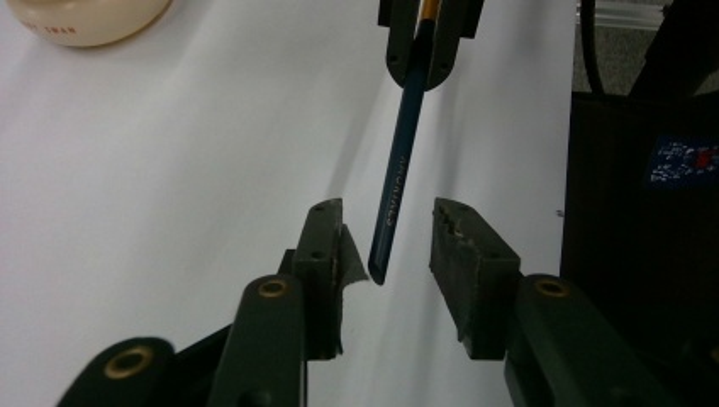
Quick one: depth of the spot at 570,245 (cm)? 19.0 cm.
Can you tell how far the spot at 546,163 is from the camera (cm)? 17.5 cm.
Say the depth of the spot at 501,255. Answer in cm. 7.5 cm.
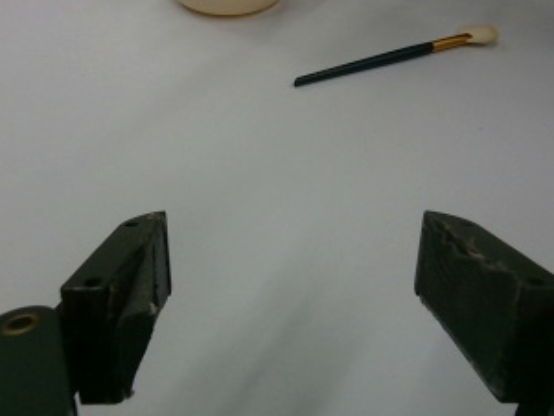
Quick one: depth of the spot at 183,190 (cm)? 20.4 cm.
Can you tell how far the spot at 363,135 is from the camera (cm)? 23.9 cm.
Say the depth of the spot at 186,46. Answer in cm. 28.4 cm.
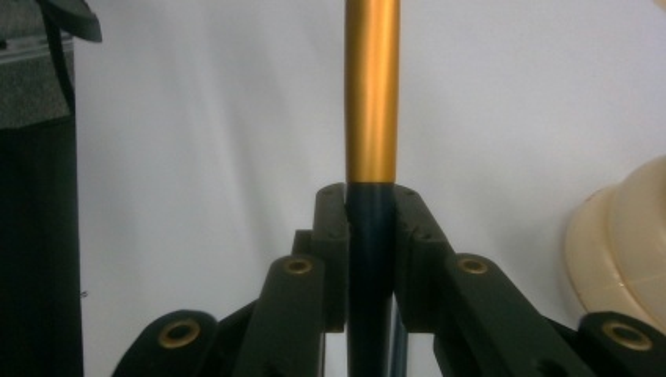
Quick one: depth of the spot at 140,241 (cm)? 18.8 cm.
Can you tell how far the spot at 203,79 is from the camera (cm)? 24.2 cm.
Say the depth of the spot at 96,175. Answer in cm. 20.4 cm.
